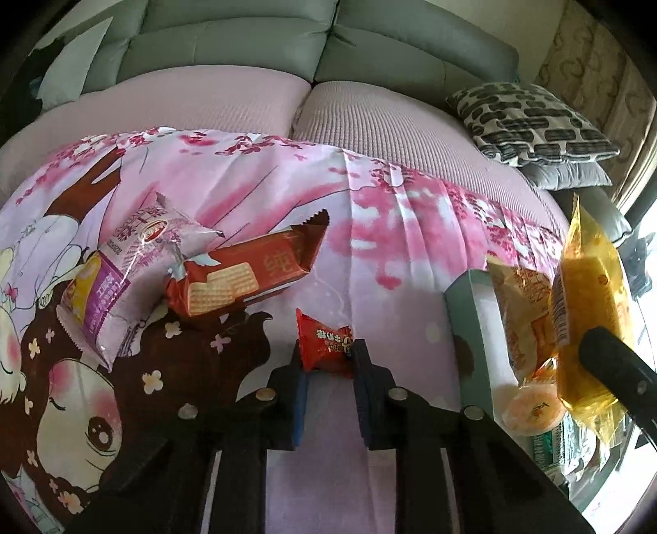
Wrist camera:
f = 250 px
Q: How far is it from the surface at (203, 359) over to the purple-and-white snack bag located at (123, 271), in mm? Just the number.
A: 59
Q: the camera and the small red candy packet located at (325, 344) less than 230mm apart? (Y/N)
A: Y
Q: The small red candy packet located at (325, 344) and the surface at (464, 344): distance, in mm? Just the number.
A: 91
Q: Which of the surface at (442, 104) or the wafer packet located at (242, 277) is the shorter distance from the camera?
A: wafer packet located at (242, 277)
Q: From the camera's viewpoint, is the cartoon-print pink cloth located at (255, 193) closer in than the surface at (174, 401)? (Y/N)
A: N
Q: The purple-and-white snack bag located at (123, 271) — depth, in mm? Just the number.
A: 90
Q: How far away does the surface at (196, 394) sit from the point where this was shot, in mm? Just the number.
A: 101
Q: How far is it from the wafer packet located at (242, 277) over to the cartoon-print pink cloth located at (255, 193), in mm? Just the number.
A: 103
